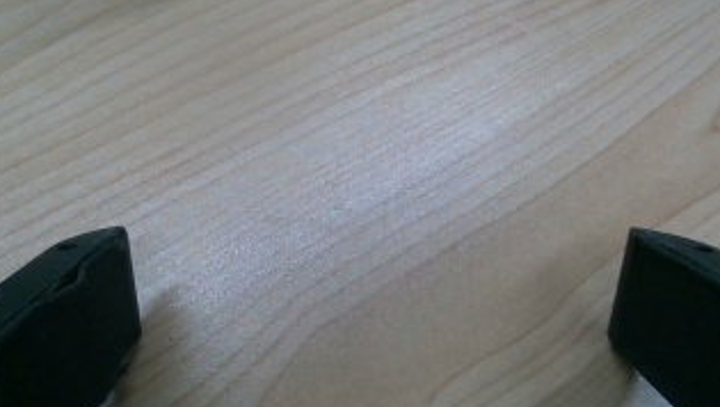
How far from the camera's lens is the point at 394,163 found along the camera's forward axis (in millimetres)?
117

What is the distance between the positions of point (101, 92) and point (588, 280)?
12.2cm

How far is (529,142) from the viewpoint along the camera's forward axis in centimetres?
12.3

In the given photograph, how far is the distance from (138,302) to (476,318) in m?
0.07

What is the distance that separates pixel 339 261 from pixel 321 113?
1.53 inches

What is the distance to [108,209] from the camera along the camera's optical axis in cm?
10.5

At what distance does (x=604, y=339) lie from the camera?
0.333 feet

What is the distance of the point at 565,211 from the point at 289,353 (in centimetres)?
6.8

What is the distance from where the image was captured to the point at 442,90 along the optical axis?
5.04 inches

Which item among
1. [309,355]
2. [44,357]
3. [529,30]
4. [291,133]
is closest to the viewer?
[44,357]

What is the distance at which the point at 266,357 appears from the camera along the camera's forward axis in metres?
0.09

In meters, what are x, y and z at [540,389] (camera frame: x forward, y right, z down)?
(0.096, 0.034, 0.036)

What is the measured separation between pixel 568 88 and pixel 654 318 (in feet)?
0.23

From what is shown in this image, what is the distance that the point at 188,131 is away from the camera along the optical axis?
0.12m

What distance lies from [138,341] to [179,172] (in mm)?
39

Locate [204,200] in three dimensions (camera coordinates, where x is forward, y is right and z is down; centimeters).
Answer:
(10.8, -3.5, -0.1)

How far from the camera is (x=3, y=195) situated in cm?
10.5

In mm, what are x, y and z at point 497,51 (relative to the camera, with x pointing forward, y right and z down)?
(136, 36, -40)

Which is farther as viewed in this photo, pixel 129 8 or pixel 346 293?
pixel 129 8

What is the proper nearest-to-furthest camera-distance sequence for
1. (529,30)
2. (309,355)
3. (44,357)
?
1. (44,357)
2. (309,355)
3. (529,30)

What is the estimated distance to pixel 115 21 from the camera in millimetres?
131

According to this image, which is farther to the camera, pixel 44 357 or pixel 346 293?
pixel 346 293

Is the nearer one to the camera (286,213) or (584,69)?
(286,213)
